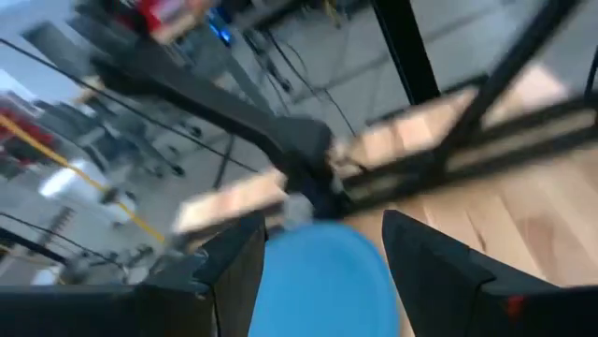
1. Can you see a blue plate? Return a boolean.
True
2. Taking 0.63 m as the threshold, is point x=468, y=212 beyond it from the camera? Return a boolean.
False
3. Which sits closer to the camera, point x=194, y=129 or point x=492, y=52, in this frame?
In this photo, of point x=194, y=129 and point x=492, y=52, the one closer to the camera is point x=492, y=52.
